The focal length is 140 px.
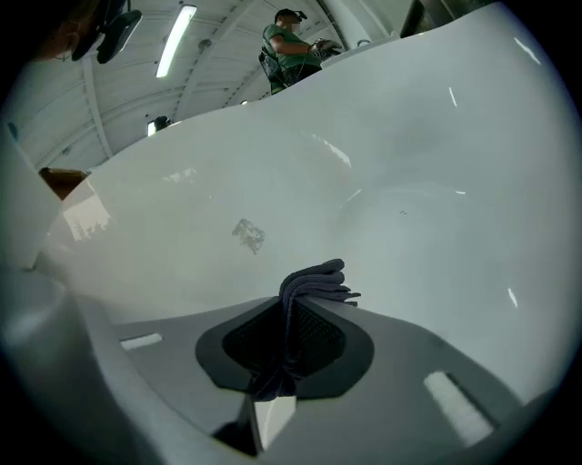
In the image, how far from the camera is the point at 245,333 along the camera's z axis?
2.57 inches

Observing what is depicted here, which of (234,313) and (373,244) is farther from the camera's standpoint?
(373,244)

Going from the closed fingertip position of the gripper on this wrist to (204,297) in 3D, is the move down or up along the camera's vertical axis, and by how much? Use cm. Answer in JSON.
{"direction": "down", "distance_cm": 4.1}

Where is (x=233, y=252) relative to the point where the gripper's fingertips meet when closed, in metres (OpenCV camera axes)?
(-0.086, -0.017, 0.103)

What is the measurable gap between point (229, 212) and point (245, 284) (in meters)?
0.12

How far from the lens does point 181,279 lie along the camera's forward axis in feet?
0.48

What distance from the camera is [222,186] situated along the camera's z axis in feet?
0.73

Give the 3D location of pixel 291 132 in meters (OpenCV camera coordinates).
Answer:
(0.001, -0.331, 0.407)

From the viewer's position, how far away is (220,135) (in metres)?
0.23

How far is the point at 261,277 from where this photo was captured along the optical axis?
8.97 inches

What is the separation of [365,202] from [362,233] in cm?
13.0

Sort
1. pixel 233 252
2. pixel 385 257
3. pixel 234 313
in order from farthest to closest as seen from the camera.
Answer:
pixel 385 257 > pixel 233 252 > pixel 234 313

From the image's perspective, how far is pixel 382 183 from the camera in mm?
415

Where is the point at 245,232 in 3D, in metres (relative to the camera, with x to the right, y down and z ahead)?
(-0.080, 0.006, 0.232)

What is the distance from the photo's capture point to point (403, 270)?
0.763 ft

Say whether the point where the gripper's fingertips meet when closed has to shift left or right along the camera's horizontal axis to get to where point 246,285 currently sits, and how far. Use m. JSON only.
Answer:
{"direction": "left", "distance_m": 0.065}

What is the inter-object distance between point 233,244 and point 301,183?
254mm

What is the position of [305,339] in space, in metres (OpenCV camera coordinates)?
(0.011, 0.088, 0.093)

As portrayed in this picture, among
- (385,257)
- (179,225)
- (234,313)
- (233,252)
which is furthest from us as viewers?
(385,257)

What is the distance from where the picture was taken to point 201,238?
0.18 metres

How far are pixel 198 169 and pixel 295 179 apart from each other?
0.23m

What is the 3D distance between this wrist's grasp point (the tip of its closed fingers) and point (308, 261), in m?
0.21

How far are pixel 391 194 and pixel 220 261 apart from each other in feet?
1.66

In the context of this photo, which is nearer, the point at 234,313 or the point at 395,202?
the point at 234,313

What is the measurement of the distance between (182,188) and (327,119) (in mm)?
551

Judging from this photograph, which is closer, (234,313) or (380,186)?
(234,313)

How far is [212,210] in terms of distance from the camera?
0.660 feet
